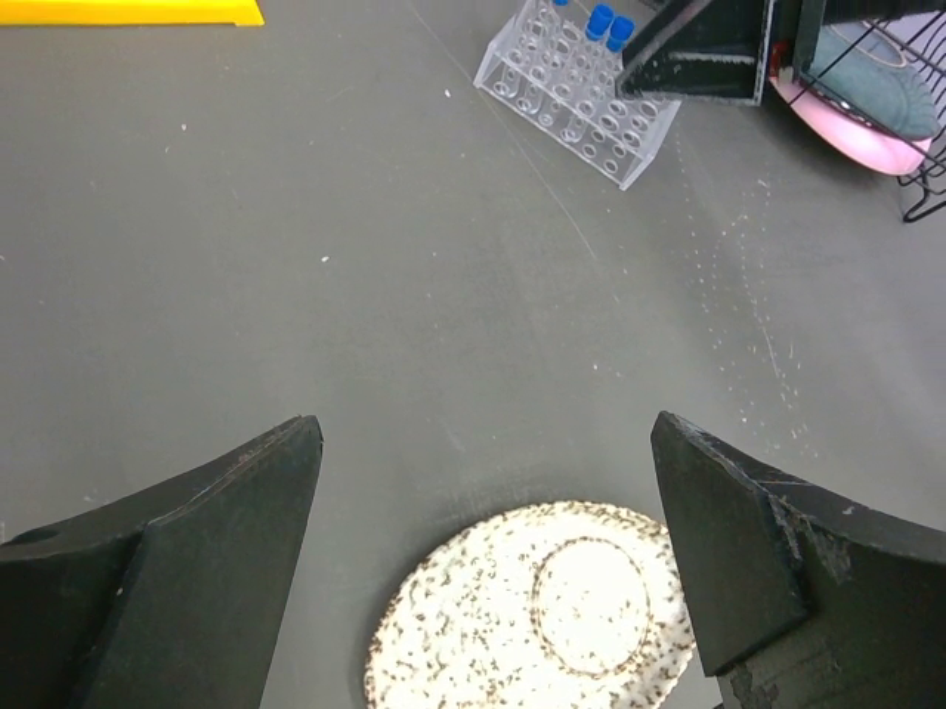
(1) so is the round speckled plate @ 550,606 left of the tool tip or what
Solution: No.
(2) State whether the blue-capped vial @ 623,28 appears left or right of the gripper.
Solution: It's right for the blue-capped vial @ 623,28.
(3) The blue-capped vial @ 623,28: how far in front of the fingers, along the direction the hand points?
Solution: Approx. 287 mm.
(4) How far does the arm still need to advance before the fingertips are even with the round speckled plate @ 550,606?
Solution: I'd say 6 mm.
